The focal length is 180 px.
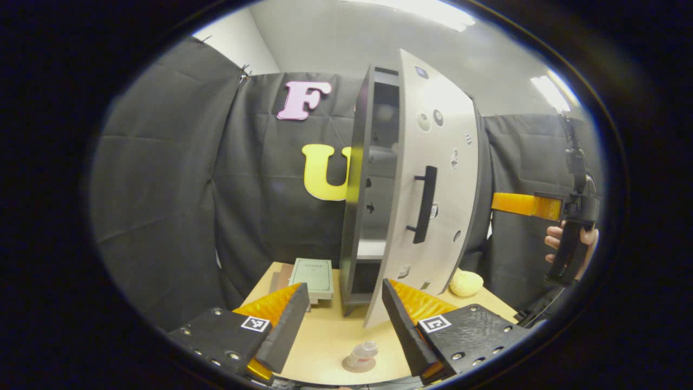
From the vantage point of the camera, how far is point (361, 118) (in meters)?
0.510

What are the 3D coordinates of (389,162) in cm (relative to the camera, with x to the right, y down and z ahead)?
(21.0, -18.9, 78.0)

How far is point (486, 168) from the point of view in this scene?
3.323ft

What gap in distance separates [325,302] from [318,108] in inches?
48.40

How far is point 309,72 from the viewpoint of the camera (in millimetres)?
913

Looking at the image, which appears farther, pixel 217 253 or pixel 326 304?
pixel 217 253

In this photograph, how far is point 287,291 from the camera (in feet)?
0.397

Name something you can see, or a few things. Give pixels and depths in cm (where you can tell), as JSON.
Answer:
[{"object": "small clear bottle", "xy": [363, 351]}, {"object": "black handle", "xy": [425, 205]}, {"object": "wooden table", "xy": [325, 336]}, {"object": "dark cabinet", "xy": [354, 216], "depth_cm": 48.7}]

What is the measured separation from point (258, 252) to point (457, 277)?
1194 millimetres

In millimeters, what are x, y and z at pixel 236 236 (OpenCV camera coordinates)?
(-682, 275, 913)

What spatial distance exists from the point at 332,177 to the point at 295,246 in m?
0.515

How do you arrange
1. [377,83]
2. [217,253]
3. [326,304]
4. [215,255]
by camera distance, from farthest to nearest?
[217,253] → [215,255] → [326,304] → [377,83]

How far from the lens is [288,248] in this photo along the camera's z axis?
98.2cm

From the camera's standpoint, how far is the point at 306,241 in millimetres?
985

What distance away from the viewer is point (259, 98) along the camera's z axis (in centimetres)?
87.2

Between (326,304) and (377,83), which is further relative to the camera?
(326,304)

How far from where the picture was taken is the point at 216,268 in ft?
2.516

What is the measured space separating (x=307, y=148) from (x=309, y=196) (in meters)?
0.313
